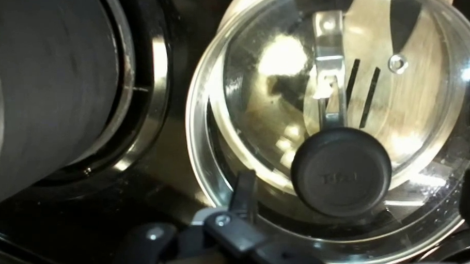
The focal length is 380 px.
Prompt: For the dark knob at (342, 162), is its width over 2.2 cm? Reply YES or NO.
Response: YES

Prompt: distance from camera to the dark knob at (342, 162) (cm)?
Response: 19.4

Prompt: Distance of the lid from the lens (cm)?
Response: 27.2

